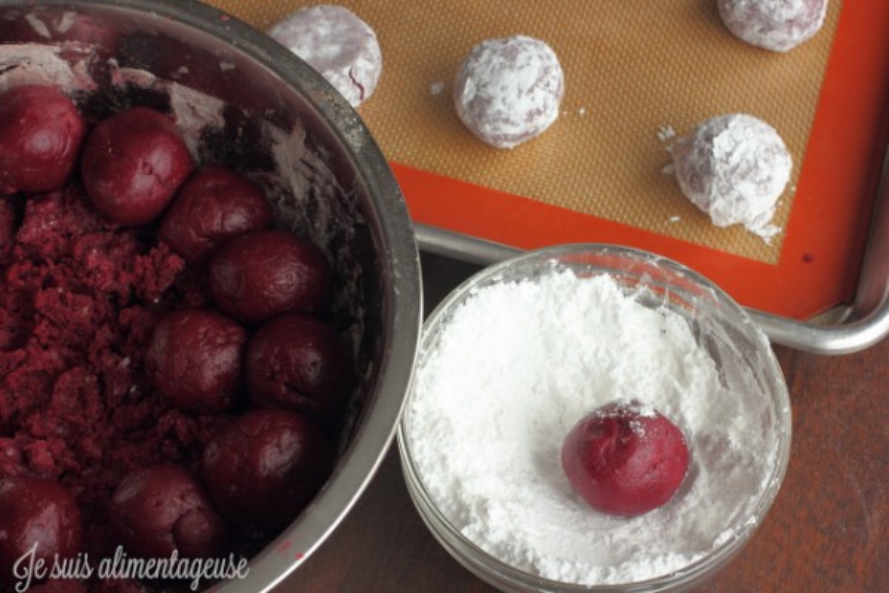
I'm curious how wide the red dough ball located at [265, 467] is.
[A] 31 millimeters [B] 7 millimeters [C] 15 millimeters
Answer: [A]
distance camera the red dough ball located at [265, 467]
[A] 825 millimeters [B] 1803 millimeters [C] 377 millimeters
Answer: [C]
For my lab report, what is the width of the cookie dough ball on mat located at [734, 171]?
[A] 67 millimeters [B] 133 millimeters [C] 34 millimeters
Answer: [C]
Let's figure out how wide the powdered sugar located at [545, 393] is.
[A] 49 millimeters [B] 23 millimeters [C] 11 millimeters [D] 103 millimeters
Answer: [D]
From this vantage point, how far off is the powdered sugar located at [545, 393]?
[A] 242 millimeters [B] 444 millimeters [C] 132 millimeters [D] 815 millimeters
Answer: [B]
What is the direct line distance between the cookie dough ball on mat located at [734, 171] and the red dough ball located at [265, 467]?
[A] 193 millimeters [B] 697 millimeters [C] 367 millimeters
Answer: [A]
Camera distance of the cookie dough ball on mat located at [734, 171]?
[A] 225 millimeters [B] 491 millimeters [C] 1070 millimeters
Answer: [B]
